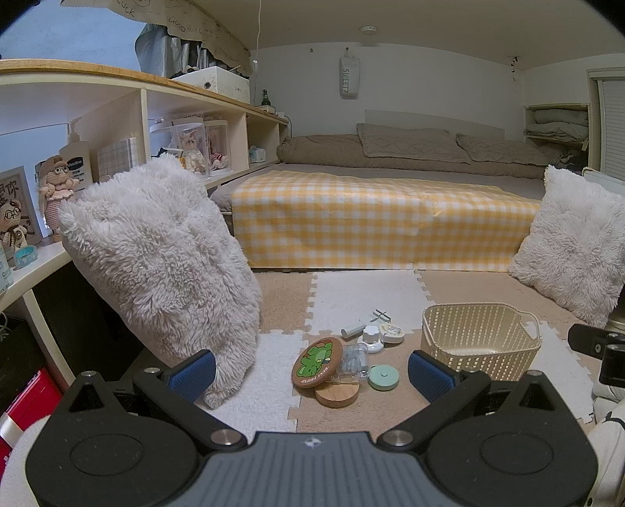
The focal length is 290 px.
What's the z-distance of the wooden disc from the camera?
a) 149.6 cm b) 290.5 cm c) 39.7 cm d) 77.0 cm
Answer: c
open gripper how much for the mint-green round case?
a) 4.9 cm b) 9.8 cm
Answer: a
